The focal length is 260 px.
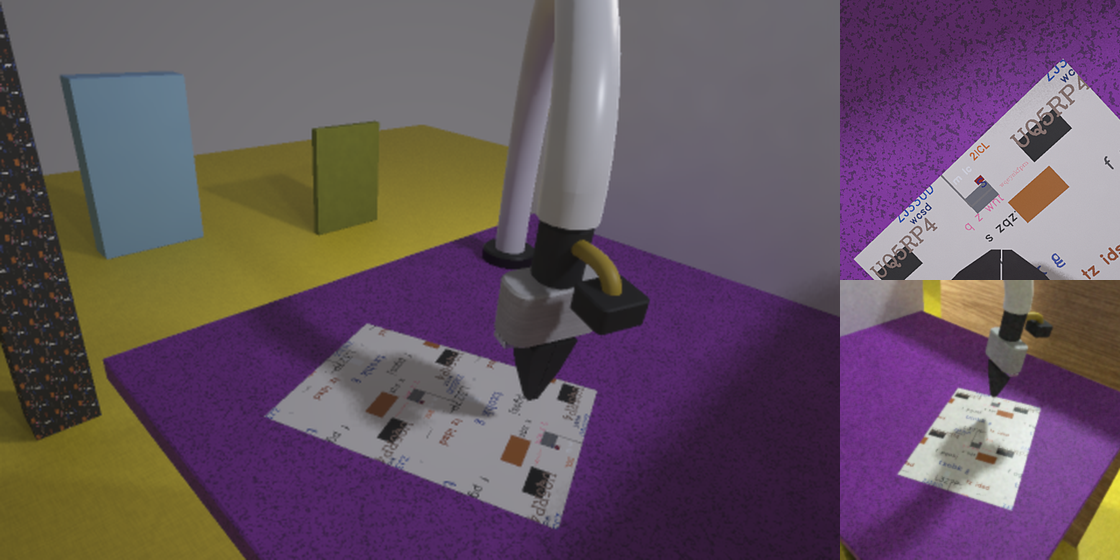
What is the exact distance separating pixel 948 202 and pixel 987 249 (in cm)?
4.4

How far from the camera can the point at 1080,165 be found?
0.17 meters

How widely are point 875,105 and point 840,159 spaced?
4.8 centimetres

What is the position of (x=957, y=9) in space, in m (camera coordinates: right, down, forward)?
(-0.015, -0.085, 0.173)

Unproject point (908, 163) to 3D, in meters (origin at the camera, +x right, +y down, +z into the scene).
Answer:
(-0.051, 0.017, 0.190)

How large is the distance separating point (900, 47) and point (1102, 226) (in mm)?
184

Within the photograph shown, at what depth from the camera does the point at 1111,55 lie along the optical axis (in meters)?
0.16

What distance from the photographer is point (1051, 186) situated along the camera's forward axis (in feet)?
0.58

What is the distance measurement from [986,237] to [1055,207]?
0.05 m

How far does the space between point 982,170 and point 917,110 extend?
0.199 ft

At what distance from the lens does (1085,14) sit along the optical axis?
161mm

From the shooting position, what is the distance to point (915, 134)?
0.612 feet

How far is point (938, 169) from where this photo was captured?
7.37 inches

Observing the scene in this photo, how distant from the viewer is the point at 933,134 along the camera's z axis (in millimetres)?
185

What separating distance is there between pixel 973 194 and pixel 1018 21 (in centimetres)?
11.9

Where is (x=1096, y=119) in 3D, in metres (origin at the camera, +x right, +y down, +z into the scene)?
(0.077, -0.014, 0.168)

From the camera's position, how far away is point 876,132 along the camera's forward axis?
190 mm

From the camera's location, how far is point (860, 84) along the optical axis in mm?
188
